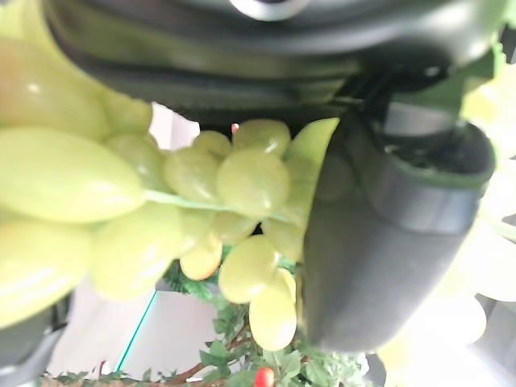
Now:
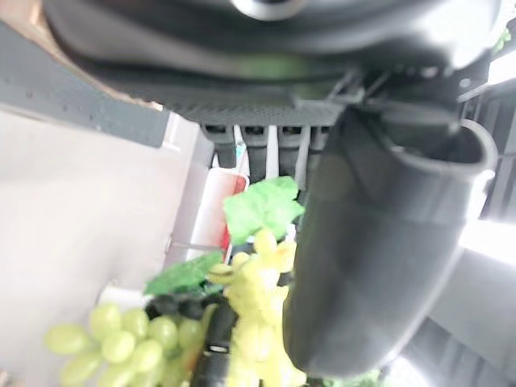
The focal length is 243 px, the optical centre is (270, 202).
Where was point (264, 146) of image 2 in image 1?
on the gripper
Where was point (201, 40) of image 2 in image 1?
on the gripper
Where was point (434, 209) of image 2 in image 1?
on the gripper
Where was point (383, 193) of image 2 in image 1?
on the gripper
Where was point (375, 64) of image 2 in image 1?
on the gripper
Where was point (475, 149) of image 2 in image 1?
on the gripper
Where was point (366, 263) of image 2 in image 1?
on the gripper
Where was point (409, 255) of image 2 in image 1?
on the gripper
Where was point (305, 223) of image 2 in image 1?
on the gripper
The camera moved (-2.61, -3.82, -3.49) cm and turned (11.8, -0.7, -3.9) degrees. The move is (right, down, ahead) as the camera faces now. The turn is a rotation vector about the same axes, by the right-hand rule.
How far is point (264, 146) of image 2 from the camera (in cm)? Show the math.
In image 1: it moves with the camera, so can't triangulate
Depth ≈ 15.4 cm
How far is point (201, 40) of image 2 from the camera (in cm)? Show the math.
In image 1: it moves with the camera, so can't triangulate
Depth ≈ 4.8 cm
